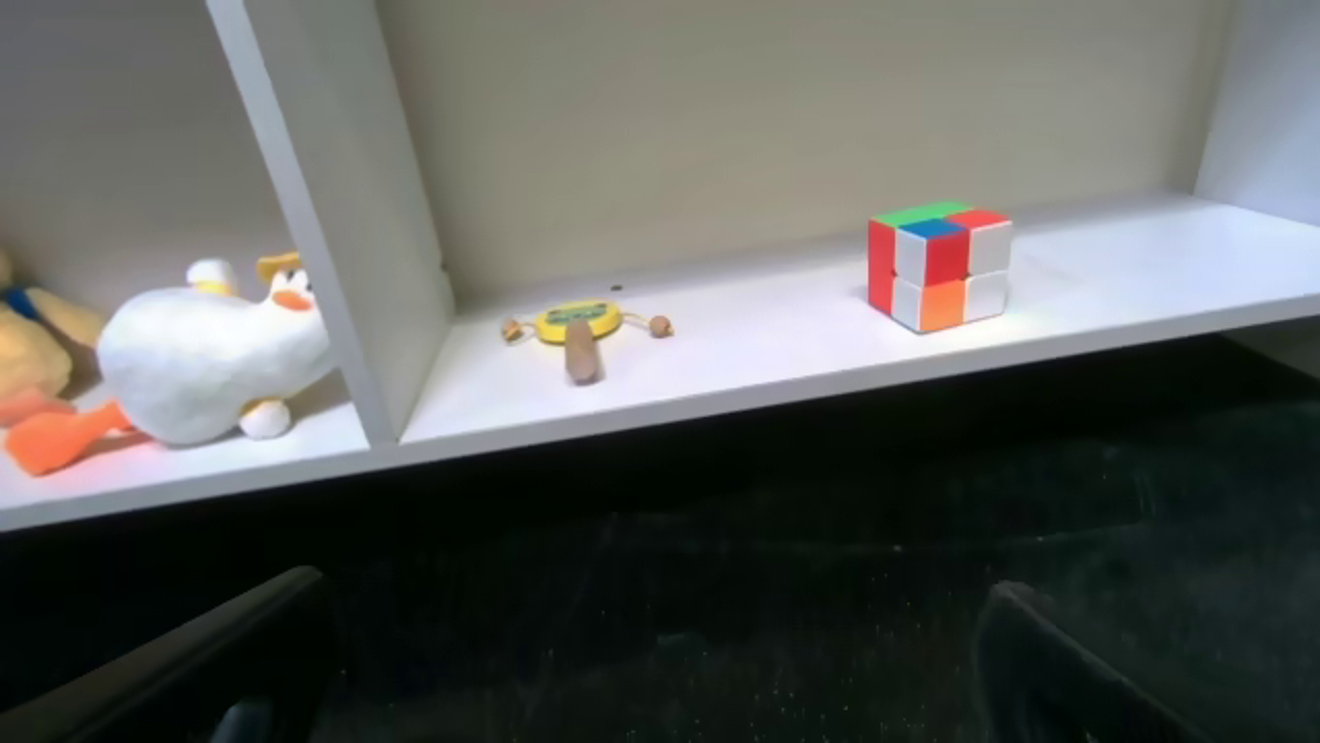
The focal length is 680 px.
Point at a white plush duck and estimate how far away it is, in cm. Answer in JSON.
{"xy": [209, 353], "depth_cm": 31.3}
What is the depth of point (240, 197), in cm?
41.5
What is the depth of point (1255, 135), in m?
0.44
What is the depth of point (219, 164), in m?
0.41
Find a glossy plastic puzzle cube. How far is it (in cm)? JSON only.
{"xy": [937, 244], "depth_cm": 31.9}
